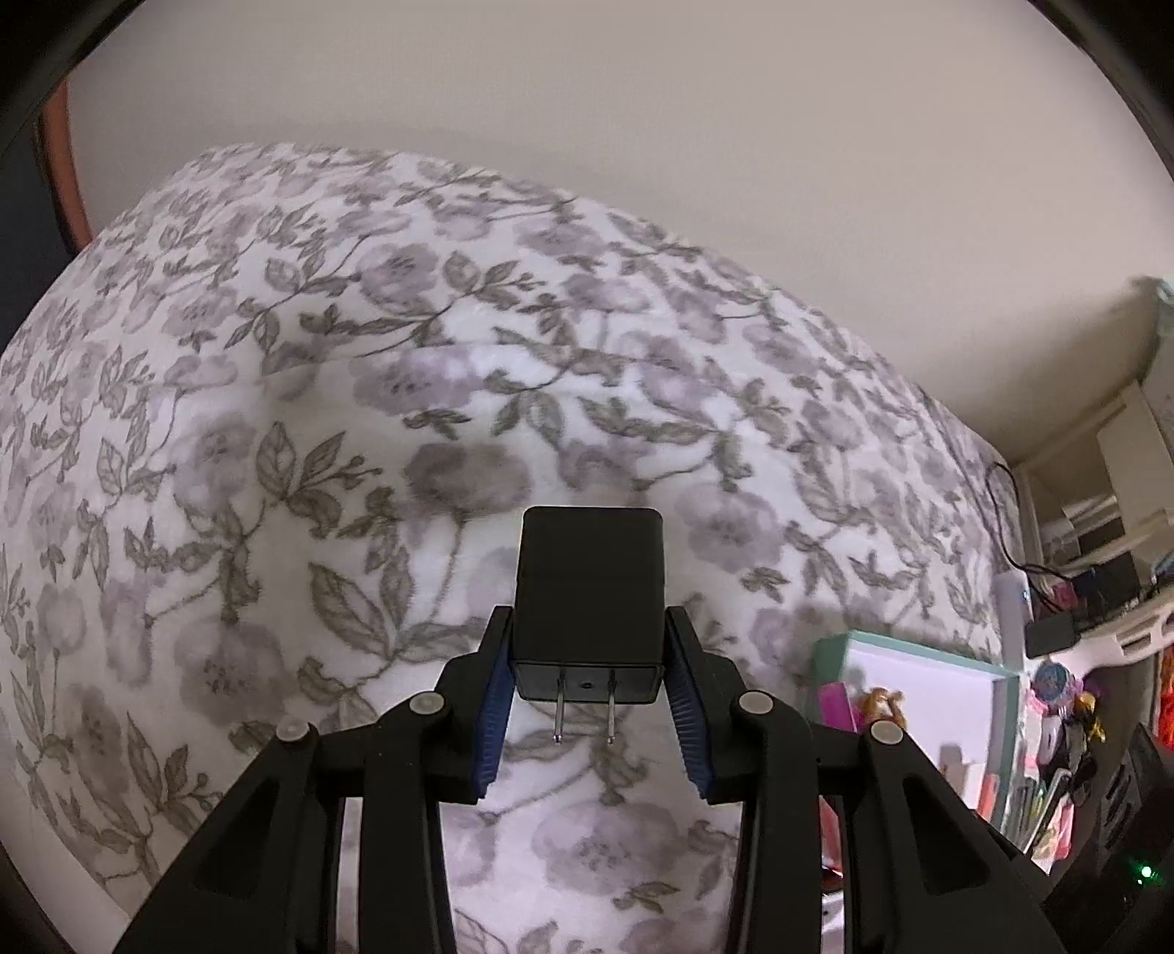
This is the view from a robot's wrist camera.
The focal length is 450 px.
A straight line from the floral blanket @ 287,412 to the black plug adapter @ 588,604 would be 8.8 inches long.
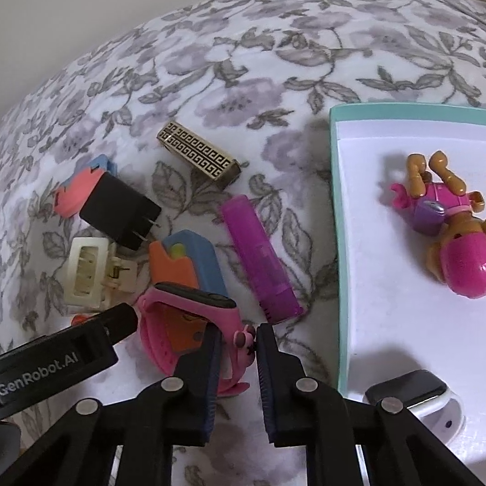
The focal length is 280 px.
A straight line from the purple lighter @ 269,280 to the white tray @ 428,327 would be 3.7 inches long.
